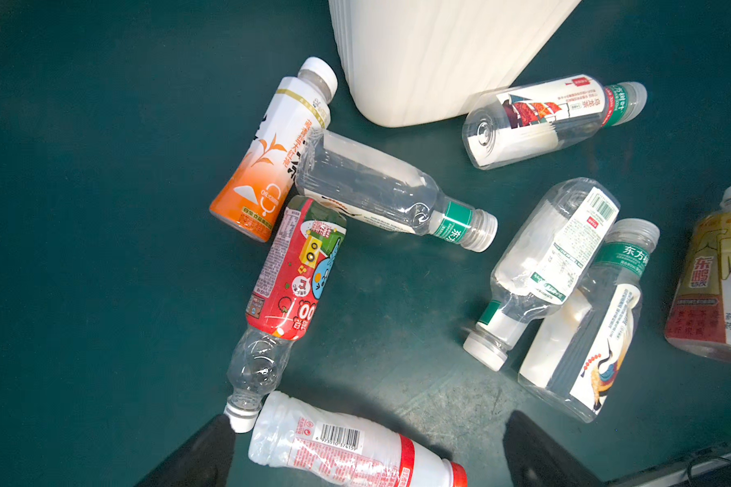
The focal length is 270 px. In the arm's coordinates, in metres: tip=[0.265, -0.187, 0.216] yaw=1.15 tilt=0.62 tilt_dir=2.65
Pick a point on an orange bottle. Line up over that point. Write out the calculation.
Orange bottle: at (269, 161)
Where the gripper would land: (354, 344)
Gap right in the picture ≈ -0.082 m
Gap up in the picture ≈ 0.166 m
Picture right, in the arm's axes = (cos(yaw), sin(yaw)) = (cos(1.15), sin(1.15)) = (0.408, 0.913)
Picture up, in the arm's axes = (-sin(yaw), cos(yaw)) = (-0.913, 0.408)
Move = gap right × picture right + gap up × picture up = -0.082 × (0.408, 0.913) + 0.166 × (-0.913, 0.408) = (-0.185, -0.007) m
Goal = tip + move = (0.265, -0.187) + (-0.185, -0.007) = (0.080, -0.194) m
Length of the move = √((-0.185)² + (-0.007)²) = 0.185 m
Lined up before the move (within 0.02 m)? 0.185 ≥ 0.02, so no
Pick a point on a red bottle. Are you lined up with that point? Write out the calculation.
Red bottle: at (294, 270)
Where the gripper would land: (354, 344)
Gap right in the picture ≈ -0.055 m
Gap up in the picture ≈ 0.067 m
Picture right, in the arm's axes = (cos(yaw), sin(yaw)) = (cos(1.15), sin(1.15)) = (0.408, 0.913)
Picture up, in the arm's axes = (-sin(yaw), cos(yaw)) = (-0.913, 0.408)
Move = gap right × picture right + gap up × picture up = -0.055 × (0.408, 0.913) + 0.067 × (-0.913, 0.408) = (-0.084, -0.023) m
Goal = tip + move = (0.265, -0.187) + (-0.084, -0.023) = (0.181, -0.210) m
Length of the move = √((-0.084)² + (-0.023)²) = 0.087 m
Lined up (within 0.02 m)? 0.087 ≥ 0.02, so no
